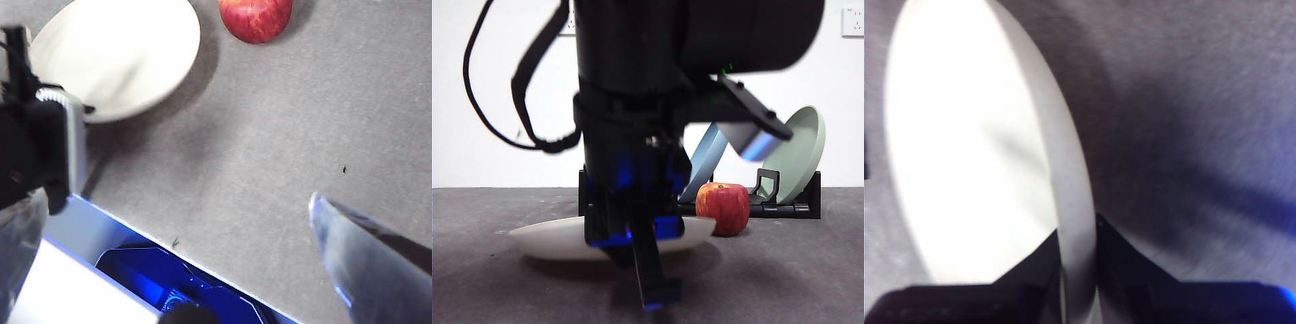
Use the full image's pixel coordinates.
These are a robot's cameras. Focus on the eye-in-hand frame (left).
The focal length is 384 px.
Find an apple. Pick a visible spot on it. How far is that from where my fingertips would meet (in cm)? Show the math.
Where the fingertips would meet: pixel (181, 203), depth: about 13.4 cm
Apple: pixel (255, 1), depth: about 34.7 cm
Forward = object depth - fingertip depth = 34.7 - 13.4 = 21.3 cm
Right of the fingertips: about 6.6 cm
Down from the fingertips: about -14.0 cm
Distance = sqrt(forward^2 + right^2 + down^2) = sqrt(21.3^2 + 6.6^2 + (-14.0)^2) = 26.3 cm
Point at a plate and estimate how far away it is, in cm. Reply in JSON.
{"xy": [123, 44], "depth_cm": 45.5}
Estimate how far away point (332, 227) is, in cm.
11.9
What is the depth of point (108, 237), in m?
1.21
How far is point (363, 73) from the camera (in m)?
0.36
